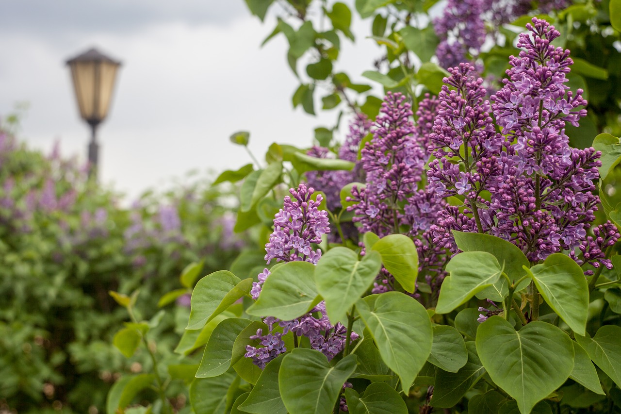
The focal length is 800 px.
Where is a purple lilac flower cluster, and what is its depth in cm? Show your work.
Pixel: (518, 156)
Edge pixels: (527, 25), (531, 260)
Size in the image = sqrt((531 - 527)^2 + (260 - 25)^2) = 235 px
Actual size ≈ 20.6 cm
Distance from the camera = focal length * actual size / size in the image = 800 * 20.6 / 235 = 70.1 cm
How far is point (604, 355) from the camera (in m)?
0.685
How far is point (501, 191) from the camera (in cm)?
69.1
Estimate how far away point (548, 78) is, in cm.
68.3
